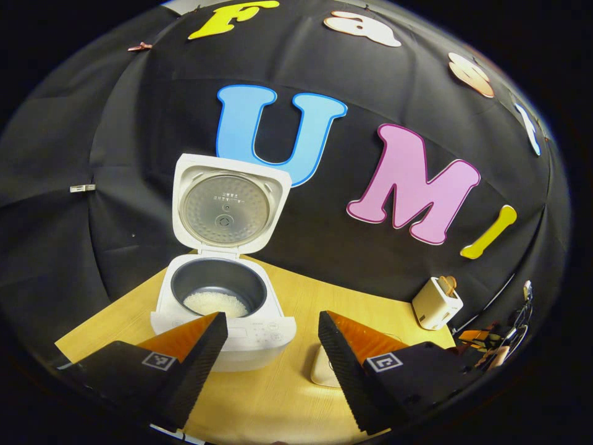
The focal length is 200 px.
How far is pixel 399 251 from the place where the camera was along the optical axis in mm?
577

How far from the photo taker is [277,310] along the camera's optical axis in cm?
35.0

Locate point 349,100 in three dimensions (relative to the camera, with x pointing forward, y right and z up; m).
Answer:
(0.383, 0.137, 0.334)

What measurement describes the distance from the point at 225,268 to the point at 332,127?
47.2 cm

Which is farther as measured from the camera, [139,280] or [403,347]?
[139,280]

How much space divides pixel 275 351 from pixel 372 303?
1.825ft

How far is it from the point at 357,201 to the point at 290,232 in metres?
0.23

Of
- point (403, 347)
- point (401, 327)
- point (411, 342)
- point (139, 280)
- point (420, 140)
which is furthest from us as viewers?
point (139, 280)

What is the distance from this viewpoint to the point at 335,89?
374 millimetres

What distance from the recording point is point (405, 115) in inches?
14.66

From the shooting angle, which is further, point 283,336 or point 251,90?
point 251,90

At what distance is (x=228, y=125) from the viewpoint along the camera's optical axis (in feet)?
1.47

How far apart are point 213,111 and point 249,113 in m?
0.11

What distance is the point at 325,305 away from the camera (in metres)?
0.61

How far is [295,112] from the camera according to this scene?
417 mm

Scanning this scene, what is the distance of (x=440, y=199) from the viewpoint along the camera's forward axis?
45.4 cm

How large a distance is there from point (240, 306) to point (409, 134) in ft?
2.14

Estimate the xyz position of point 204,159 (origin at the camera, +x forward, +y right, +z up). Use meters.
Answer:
(0.326, -0.170, 0.136)

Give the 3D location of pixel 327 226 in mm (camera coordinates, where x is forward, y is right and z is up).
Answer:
(574, 92, -13)

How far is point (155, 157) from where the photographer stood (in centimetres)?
51.9

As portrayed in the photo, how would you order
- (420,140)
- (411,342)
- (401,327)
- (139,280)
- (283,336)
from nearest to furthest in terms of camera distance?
(283,336) → (420,140) → (411,342) → (401,327) → (139,280)

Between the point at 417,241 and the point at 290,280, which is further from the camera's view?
the point at 290,280

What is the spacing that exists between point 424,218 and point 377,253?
0.20 meters
